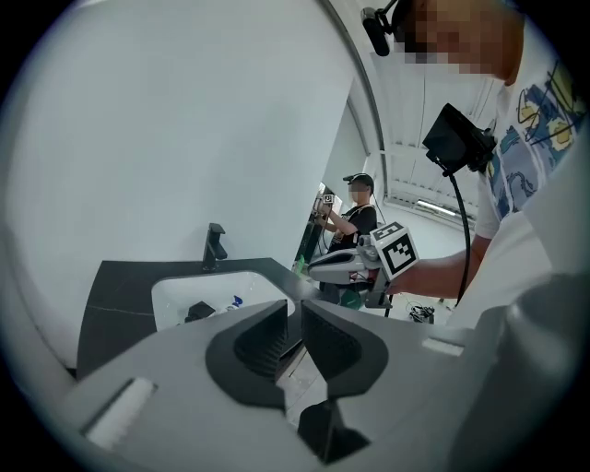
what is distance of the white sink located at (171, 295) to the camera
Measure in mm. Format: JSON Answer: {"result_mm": 349}
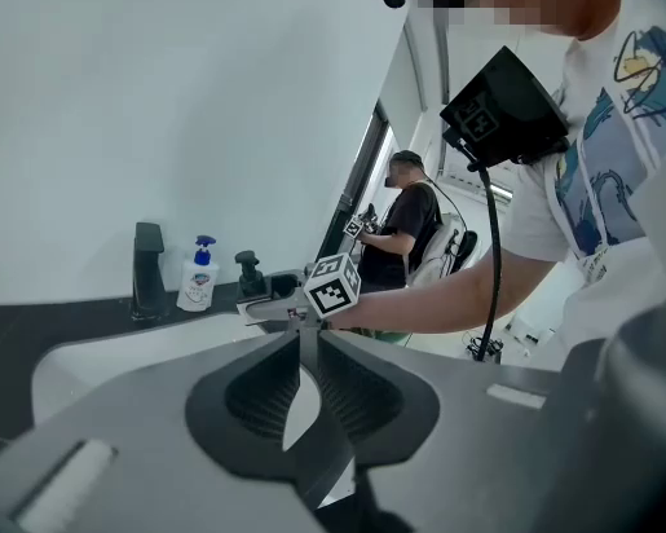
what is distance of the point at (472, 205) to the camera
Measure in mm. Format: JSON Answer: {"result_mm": 3718}
